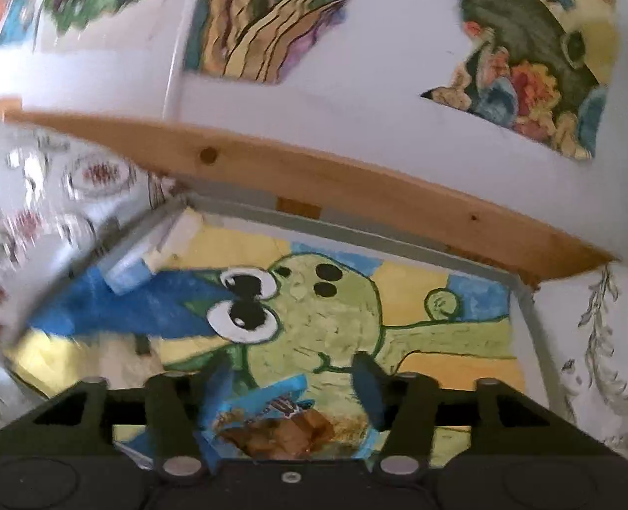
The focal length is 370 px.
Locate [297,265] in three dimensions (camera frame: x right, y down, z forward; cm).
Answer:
(-1.5, 0.9, 34.0)

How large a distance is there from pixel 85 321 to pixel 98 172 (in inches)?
6.22

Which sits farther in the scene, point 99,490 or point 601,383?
point 601,383

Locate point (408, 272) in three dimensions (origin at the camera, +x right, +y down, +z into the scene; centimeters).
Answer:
(8.9, 1.6, 34.3)

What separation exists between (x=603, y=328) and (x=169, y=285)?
0.371 meters

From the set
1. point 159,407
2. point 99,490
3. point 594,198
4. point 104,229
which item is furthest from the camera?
point 594,198

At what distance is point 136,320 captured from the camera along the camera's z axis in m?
0.252

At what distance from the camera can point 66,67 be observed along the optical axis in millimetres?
419

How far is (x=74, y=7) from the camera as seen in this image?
0.383 metres

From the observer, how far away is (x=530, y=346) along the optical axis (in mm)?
266

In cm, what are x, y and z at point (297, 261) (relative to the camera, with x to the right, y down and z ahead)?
(-1.6, 0.6, 34.3)

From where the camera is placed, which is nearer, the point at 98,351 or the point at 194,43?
the point at 98,351

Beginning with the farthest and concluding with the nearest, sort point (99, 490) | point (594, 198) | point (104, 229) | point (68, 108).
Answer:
point (68, 108)
point (594, 198)
point (104, 229)
point (99, 490)

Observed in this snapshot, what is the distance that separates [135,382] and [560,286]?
0.355m

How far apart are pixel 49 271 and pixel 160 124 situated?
21.5cm

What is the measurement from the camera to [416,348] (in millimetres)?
277

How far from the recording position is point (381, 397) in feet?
0.312

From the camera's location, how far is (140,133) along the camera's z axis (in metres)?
0.377

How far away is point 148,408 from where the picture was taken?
0.240 ft

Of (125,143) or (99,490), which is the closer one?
(99,490)

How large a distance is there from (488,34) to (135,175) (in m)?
0.423

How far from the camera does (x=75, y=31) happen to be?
1.304 ft

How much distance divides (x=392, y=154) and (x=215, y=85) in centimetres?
23.0
